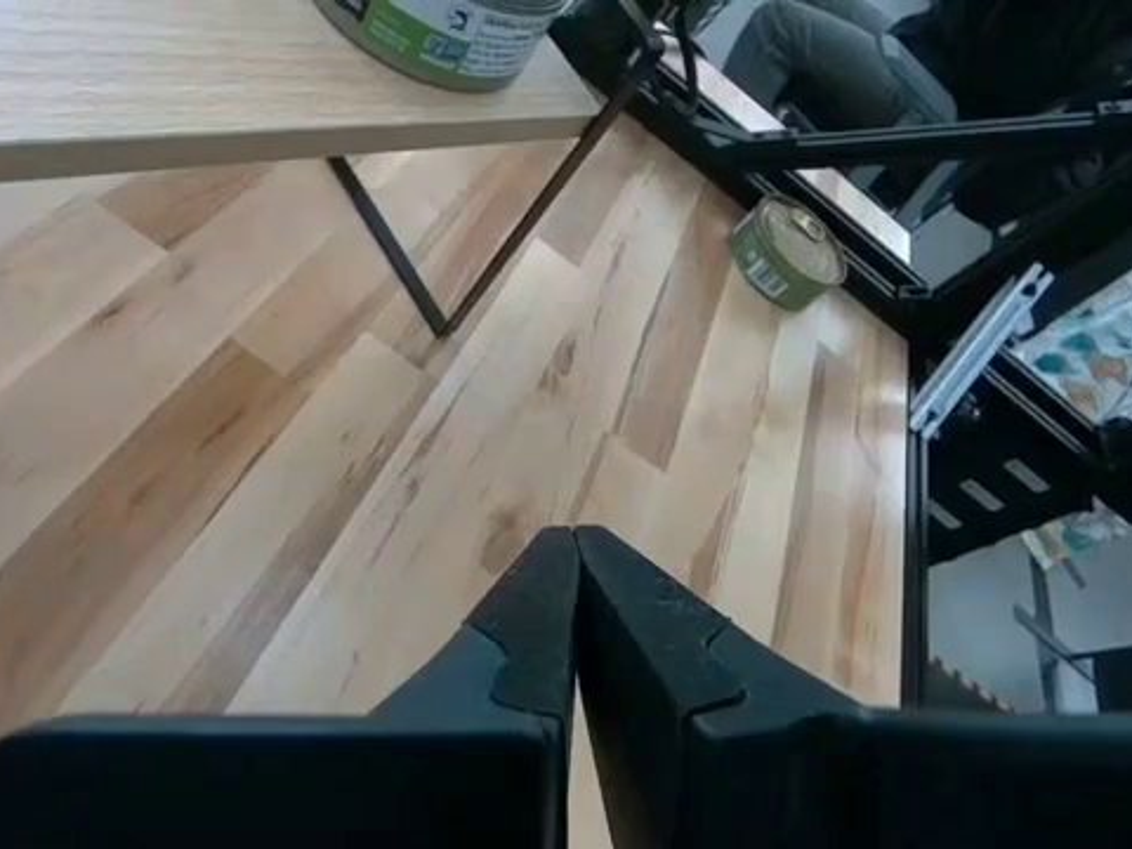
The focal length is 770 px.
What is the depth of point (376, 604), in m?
0.307
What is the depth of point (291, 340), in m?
0.348
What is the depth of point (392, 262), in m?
0.400
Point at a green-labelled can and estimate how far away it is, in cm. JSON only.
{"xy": [791, 258], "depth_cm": 56.0}
